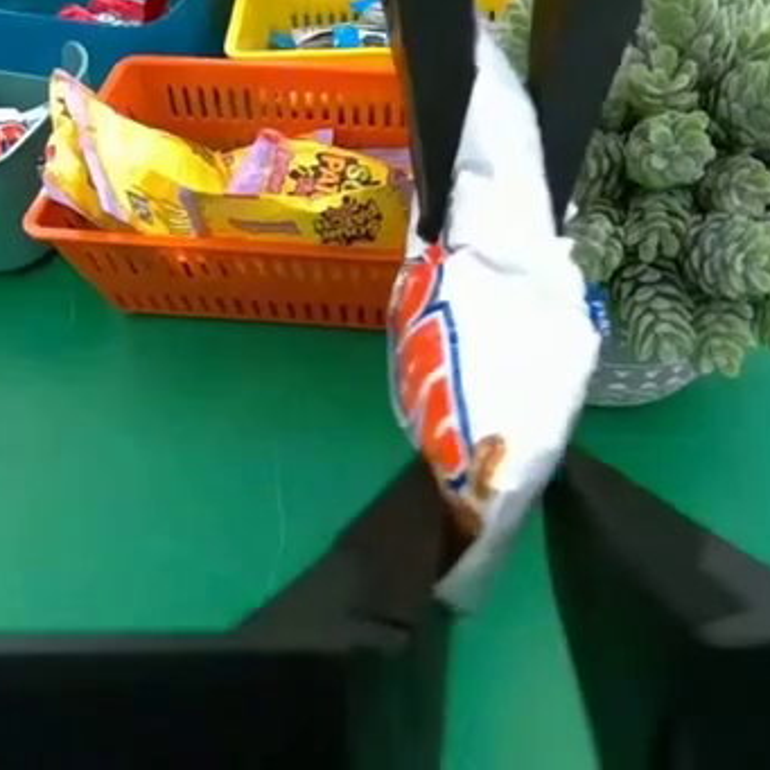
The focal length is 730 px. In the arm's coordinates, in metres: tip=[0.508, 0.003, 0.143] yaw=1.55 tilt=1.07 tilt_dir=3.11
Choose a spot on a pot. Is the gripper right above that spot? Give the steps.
Pot: at (728, 184)
Spot straight below the gripper: (489, 484)
Error right in the image ≈ 0.070 m
Error up in the image ≈ 0.101 m
Image right, in the arm's axes = (cos(yaw), sin(yaw)) = (cos(1.55), sin(1.55)) = (0.021, 1.000)
Image up, in the arm's axes = (-sin(yaw), cos(yaw)) = (-1.000, 0.021)
Move = error right · image right + error up · image up = 0.070 · (0.021, 1.000) + 0.101 · (-1.000, 0.021) = (-0.100, 0.072) m
Goal = tip + move = (0.508, 0.003) + (-0.100, 0.072) = (0.408, 0.075) m
Length of the move = √((-0.100)² + 0.072²) = 0.123 m
Lined up (within 0.02 m)? 0.123 ≥ 0.02, so no
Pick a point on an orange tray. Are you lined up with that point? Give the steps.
Orange tray: at (188, 263)
Spot straight below the gripper: (489, 484)
Error right in the image ≈ -0.093 m
Error up in the image ≈ 0.142 m
Image right, in the arm's axes = (cos(yaw), sin(yaw)) = (cos(1.55), sin(1.55)) = (0.021, 1.000)
Image up, in the arm's axes = (-sin(yaw), cos(yaw)) = (-1.000, 0.021)
Move = error right · image right + error up · image up = -0.093 · (0.021, 1.000) + 0.142 · (-1.000, 0.021) = (-0.144, -0.090) m
Goal = tip + move = (0.508, 0.003) + (-0.144, -0.090) = (0.364, -0.087) m
Length of the move = √((-0.144)² + (-0.090)²) = 0.170 m
Lined up (within 0.02 m)? 0.170 ≥ 0.02, so no
